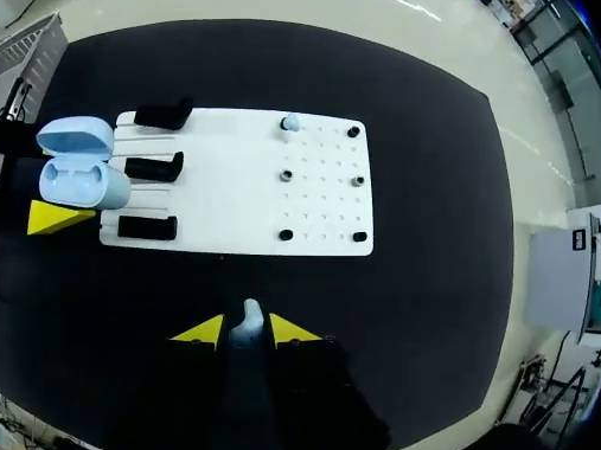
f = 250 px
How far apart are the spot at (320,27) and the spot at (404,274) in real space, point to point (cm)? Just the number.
37.4
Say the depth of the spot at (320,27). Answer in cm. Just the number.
30.3
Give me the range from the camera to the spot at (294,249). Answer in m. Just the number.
0.250
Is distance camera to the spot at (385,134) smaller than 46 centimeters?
yes
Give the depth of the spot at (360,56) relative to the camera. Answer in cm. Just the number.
31.0
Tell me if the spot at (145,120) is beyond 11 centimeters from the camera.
yes
